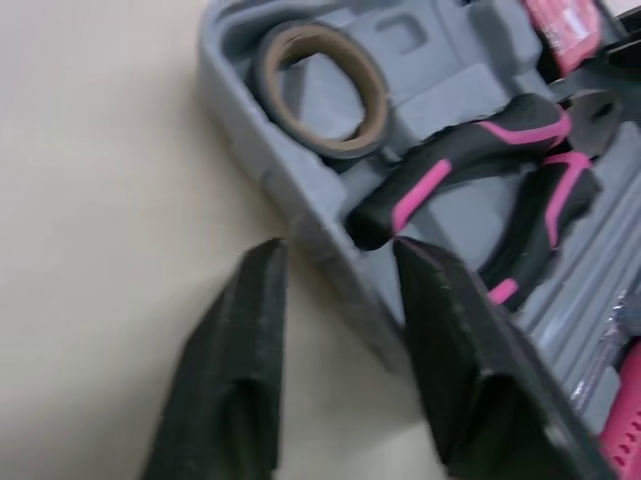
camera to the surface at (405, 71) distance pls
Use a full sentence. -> From where the picture was taken, the surface at (405, 71) is about 13.0 cm away.
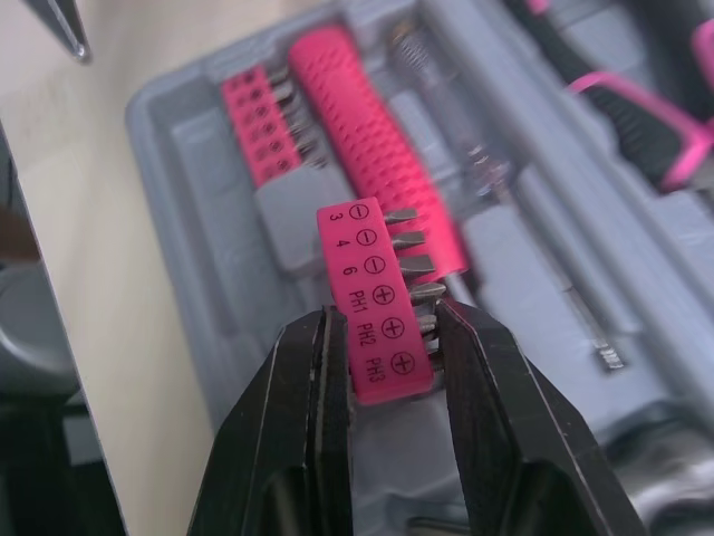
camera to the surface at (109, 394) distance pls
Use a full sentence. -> From where the picture was taken, the surface at (109, 394) is about 14.5 cm away.
